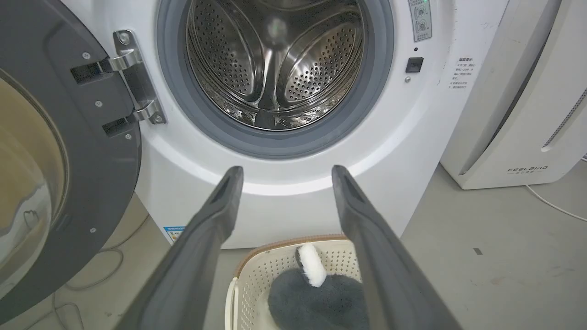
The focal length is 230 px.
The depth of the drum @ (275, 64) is 43.3 centimeters.
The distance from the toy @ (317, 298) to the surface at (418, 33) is 47.4 centimeters.
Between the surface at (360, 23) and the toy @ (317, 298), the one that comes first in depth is the surface at (360, 23).
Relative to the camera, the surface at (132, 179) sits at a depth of 34.7 centimeters.
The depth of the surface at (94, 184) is 30.7 centimeters.
